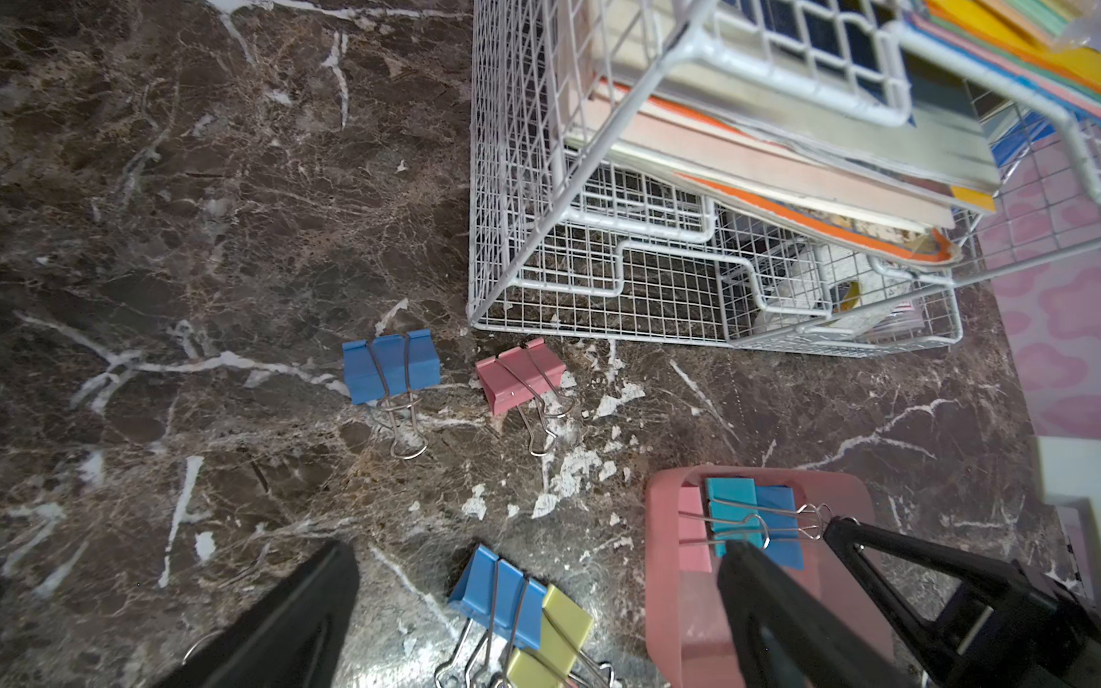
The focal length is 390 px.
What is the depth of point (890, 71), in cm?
9.1
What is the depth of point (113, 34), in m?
0.222
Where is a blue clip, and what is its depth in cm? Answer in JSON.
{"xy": [390, 367], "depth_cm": 21.5}
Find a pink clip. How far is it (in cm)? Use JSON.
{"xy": [518, 375], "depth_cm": 23.9}
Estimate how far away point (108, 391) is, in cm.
18.8
